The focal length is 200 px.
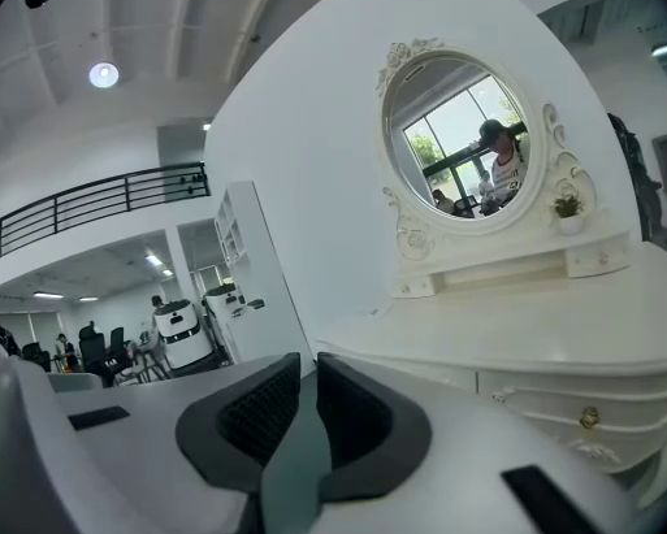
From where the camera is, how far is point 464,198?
56.6 cm

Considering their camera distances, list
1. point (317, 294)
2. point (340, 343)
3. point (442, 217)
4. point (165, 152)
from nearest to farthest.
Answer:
point (340, 343), point (442, 217), point (317, 294), point (165, 152)

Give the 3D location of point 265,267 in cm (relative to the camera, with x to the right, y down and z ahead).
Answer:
(-57.9, 0.4, 161.9)

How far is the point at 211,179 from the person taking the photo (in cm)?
284.4

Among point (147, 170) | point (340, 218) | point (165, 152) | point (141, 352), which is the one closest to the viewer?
point (340, 218)

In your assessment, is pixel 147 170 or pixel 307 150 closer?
pixel 307 150

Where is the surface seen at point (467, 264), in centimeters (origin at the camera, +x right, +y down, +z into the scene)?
(38.3, -0.4, 51.4)

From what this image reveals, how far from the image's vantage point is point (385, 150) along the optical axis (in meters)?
0.665

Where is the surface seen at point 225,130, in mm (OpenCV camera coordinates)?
(-1268, -1650, 1829)

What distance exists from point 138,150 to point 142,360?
3.916 meters

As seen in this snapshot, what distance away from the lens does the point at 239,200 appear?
154.2 cm

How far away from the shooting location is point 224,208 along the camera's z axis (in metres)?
1.886

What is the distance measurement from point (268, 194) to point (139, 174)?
3342mm

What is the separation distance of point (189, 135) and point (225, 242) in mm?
3808

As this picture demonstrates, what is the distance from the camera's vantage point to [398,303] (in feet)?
2.227

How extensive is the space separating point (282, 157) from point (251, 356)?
152.1cm

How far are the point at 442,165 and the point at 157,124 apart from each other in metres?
5.271

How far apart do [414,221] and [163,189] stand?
4196 millimetres

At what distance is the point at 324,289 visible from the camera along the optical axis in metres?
1.276

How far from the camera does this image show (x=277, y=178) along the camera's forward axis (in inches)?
50.94

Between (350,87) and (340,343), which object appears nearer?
(340,343)

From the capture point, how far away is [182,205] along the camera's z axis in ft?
9.025

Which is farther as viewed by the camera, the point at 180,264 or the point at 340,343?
the point at 180,264
